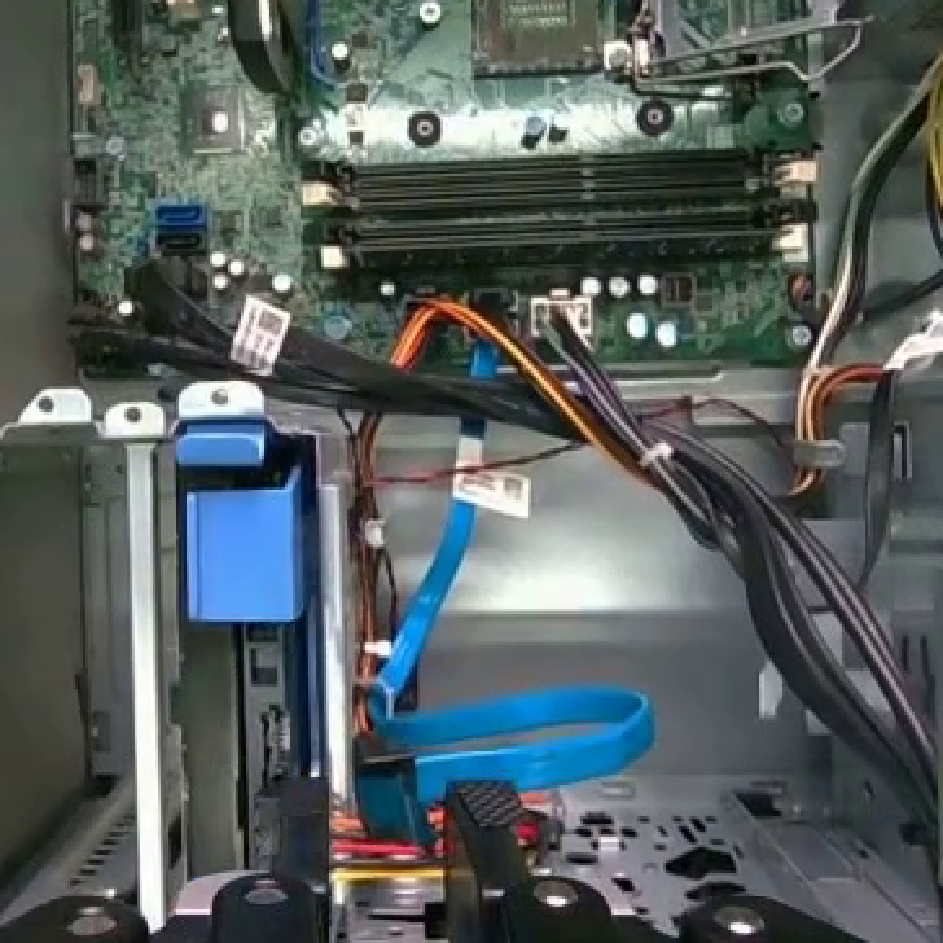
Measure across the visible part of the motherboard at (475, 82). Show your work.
Real span ≈ 24.6 cm
Edge pixels: (76, 82), (817, 82)
Span in the image = 817 − 76 = 741 px
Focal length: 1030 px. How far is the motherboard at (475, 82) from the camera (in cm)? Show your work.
Depth = focal length × real span / span in the image = 1030 × 24.6 / 741 = 34.2 cm
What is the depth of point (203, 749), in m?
0.212
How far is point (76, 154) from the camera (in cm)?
35.1
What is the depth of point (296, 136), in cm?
34.8
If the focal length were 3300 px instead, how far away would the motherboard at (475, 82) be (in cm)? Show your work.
Depth = focal length × real span / span in the image = 3300 × 24.6 / 741 = 109.6 cm
